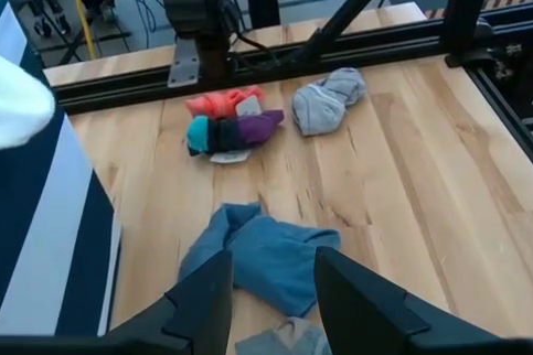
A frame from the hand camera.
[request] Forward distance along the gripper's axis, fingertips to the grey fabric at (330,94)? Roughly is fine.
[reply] Around 0.43 metres.
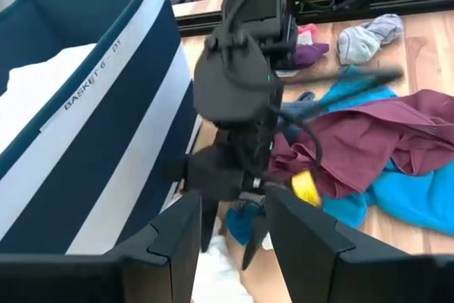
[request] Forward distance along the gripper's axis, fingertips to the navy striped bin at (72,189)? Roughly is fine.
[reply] Around 0.12 metres.
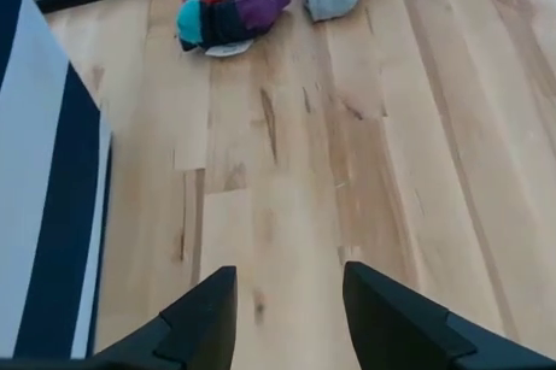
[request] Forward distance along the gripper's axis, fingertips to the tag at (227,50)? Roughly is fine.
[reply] Around 0.40 metres.
